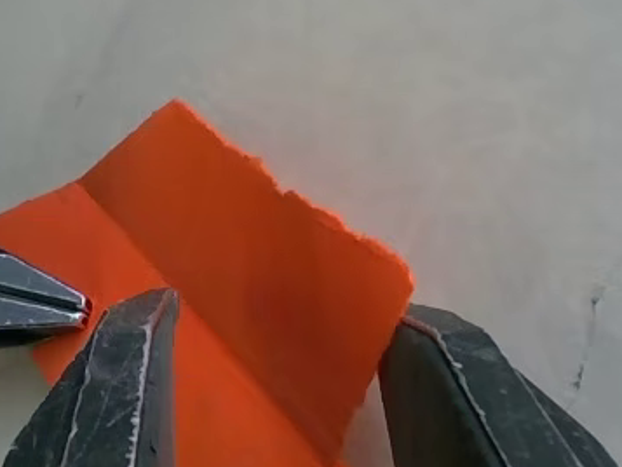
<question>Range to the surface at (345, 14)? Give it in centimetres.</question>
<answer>approximately 14.7 cm</answer>
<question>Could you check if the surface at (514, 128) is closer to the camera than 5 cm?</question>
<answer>no</answer>
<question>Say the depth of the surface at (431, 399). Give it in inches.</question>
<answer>approximately 3.2 in</answer>
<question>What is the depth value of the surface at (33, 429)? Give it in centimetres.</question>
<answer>approximately 6.6 cm</answer>
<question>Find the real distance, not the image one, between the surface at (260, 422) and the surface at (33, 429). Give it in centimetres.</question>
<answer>approximately 5.2 cm</answer>
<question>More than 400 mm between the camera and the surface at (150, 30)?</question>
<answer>no</answer>
